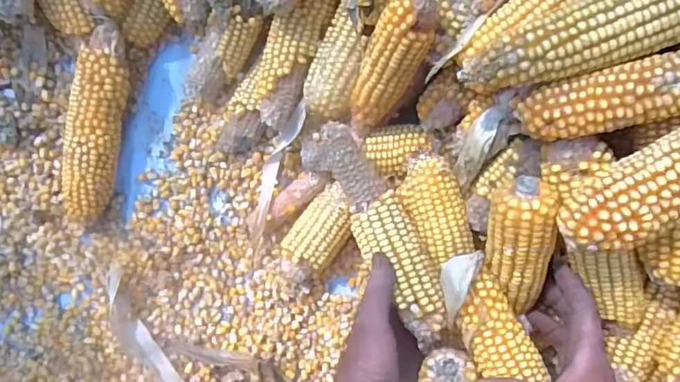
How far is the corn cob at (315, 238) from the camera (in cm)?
51.2
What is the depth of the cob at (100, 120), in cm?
48.9
